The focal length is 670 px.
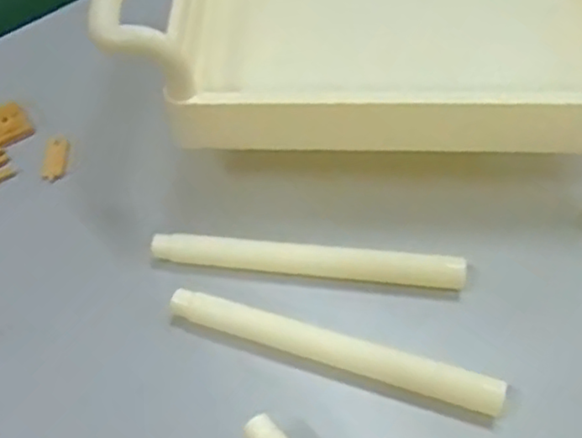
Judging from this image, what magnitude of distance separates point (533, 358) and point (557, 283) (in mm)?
75

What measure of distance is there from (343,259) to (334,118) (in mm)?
139

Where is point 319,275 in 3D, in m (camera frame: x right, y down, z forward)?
(0.029, 0.057, 0.681)

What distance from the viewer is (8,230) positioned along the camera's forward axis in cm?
72.5

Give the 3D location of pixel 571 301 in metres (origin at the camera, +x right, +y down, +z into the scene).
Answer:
(0.264, 0.078, 0.641)

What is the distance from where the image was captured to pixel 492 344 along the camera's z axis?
0.653 meters

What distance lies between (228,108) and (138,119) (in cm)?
15.6

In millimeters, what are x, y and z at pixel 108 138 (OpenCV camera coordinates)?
(-207, -91, 752)

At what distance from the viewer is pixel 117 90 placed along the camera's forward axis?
2.478 ft

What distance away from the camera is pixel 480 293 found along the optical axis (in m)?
0.669

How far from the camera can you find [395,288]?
679 mm

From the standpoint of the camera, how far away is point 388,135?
0.660 metres

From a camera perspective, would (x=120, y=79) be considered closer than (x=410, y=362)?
No

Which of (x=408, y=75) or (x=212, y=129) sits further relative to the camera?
(x=408, y=75)

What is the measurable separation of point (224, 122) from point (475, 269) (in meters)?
0.288

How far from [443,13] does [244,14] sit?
24.5 centimetres

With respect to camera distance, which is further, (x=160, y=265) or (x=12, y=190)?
(x=12, y=190)

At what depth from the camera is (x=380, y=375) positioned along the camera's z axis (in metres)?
0.607

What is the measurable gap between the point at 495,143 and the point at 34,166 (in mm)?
511

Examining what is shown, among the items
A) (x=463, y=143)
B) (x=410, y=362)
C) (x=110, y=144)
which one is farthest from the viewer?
(x=110, y=144)

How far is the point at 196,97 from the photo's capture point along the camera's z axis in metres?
0.641

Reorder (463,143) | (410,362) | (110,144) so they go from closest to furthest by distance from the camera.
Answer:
(410,362)
(463,143)
(110,144)

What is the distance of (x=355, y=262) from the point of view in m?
0.670
